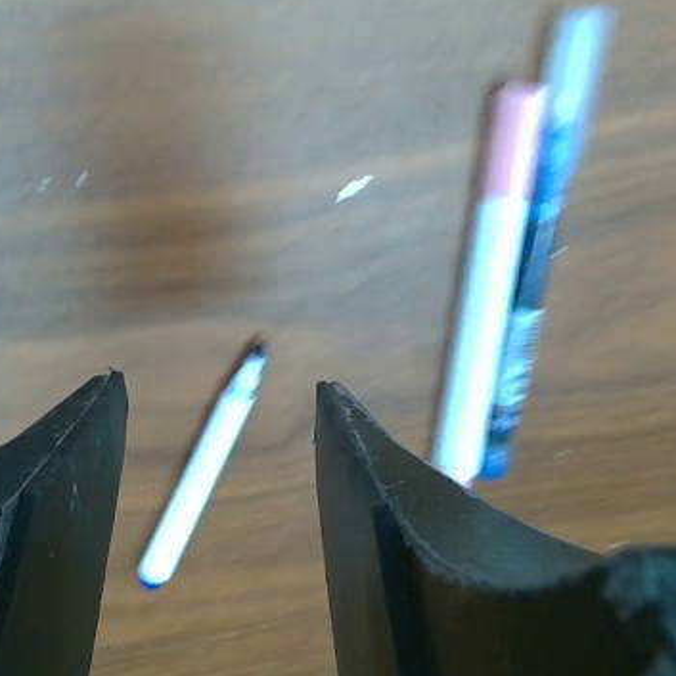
Q1. For a two-finger grasp, how wide is the pink cap at x=508, y=169?
A1. About 0.5 in.

Q2. How far would I have to move to get from the white pen at x=236, y=401 to the pink cap at x=508, y=169 in a straight line?
A2. About 3.9 in.

Q3. From end to end, how long is the pink cap at x=508, y=169?
A3. About 1.2 in.

